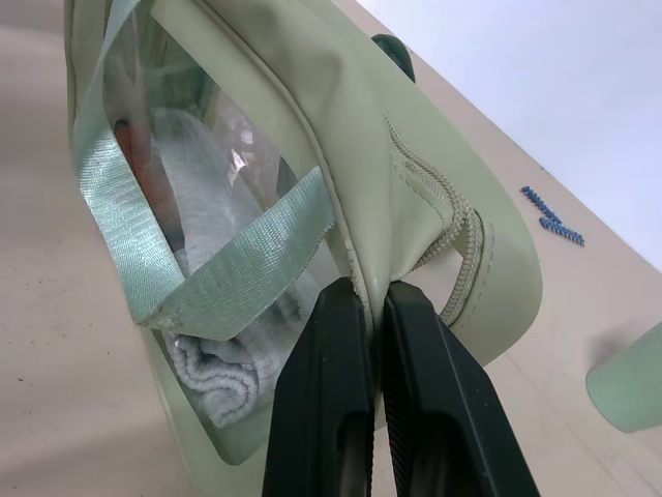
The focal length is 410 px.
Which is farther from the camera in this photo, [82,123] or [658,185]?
[658,185]

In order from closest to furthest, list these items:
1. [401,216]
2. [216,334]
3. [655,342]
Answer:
[401,216] → [216,334] → [655,342]

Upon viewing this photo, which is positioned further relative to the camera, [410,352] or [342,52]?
[342,52]

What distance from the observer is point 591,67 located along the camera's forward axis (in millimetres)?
550

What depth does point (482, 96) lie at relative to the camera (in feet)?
2.161

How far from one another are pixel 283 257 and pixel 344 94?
4.3 centimetres

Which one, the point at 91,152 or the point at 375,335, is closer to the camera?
the point at 375,335

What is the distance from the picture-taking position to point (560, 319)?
14.78 inches

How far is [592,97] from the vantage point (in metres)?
0.558

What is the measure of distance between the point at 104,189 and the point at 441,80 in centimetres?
63.5

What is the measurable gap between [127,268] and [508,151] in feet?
1.916

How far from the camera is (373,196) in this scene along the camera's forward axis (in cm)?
9.3

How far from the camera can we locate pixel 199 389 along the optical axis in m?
0.170

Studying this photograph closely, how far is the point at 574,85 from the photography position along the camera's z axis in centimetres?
56.9

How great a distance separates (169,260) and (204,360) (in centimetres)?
4.5

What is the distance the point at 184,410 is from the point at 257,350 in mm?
44

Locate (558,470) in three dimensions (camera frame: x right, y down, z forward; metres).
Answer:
(0.152, 0.144, 0.263)

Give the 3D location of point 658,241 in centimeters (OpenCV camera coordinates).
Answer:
(45.7, -1.1, 55.2)

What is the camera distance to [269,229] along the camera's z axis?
0.097m

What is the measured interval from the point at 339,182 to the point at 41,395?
0.166 meters

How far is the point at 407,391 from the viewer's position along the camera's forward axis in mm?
65

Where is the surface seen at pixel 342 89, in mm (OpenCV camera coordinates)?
(4, -40, 101)

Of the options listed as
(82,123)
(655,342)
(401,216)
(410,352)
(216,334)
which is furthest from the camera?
(655,342)
